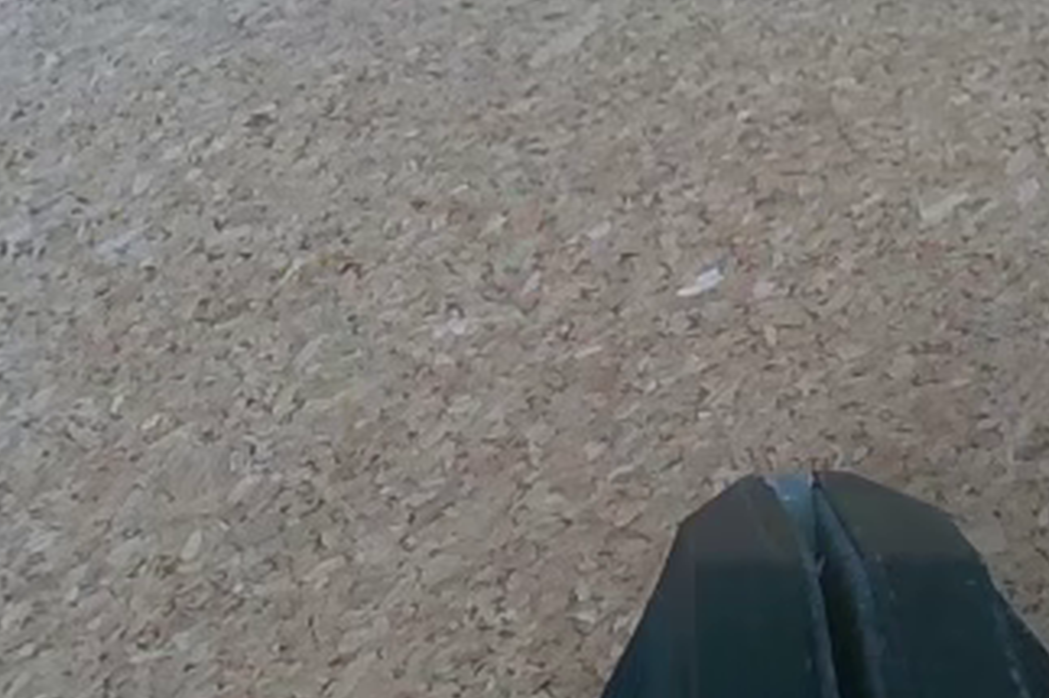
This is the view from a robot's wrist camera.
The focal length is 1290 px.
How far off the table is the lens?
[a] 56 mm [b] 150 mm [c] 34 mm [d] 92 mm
d
